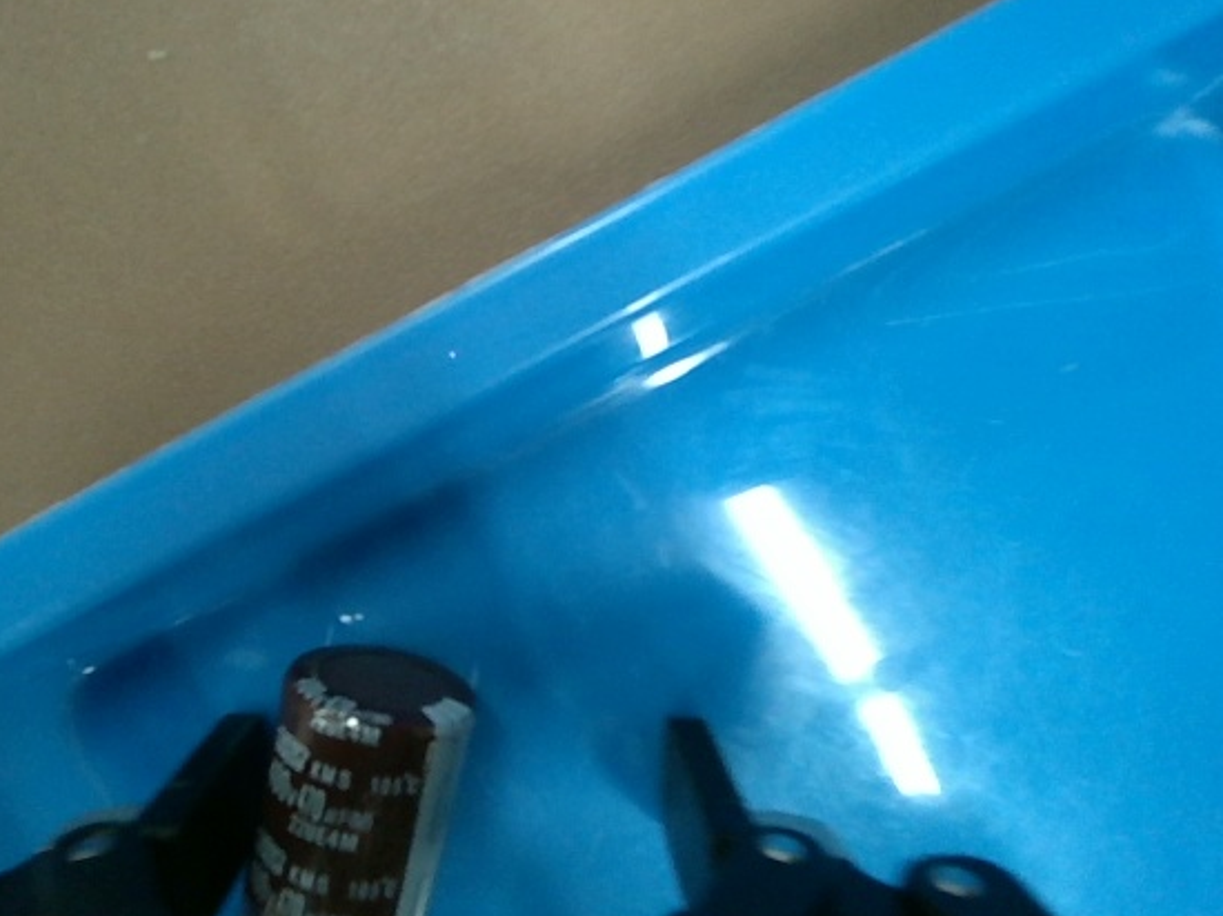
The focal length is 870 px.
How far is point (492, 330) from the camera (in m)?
0.11
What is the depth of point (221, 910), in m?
0.14
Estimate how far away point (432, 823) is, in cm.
12.6
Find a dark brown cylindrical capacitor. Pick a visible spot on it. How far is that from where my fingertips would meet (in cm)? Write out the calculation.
Where the fingertips would meet: pixel (464, 777), depth ≈ 16.4 cm
Dark brown cylindrical capacitor: pixel (374, 721), depth ≈ 12.0 cm
Ahead = object depth − fingertip depth = 12.0 − 16.4 = -4.4 cm
Right of the fingertips ≈ -1.0 cm
Down from the fingertips ≈ -2.5 cm
Total distance = √(ahead² + right² + down²) = √((-4.4)² + (-1.0)² + (-2.5)²) = 5.2 cm
